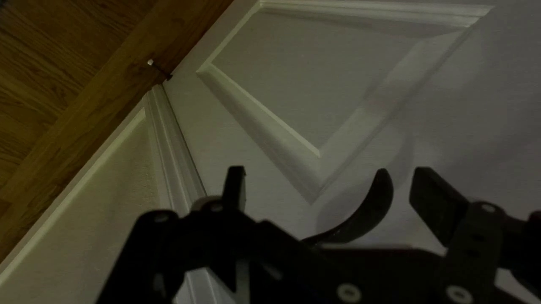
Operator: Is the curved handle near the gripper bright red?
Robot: No, the curved handle looks black or very dark, not bright red.
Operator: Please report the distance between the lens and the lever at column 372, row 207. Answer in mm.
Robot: Maybe 210 millimetres.
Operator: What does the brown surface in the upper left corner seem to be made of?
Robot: It seems to be made of wood or a wood-look material, with visible grain.
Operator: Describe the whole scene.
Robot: A dimly lit view shows a pale panelled door with raised moulding, tilted in the frame, and a brown wood-look surface in the upper left. A dark curved handle sticks up near the middle of the lower part. Black gripper parts fill much of the bottom edge.
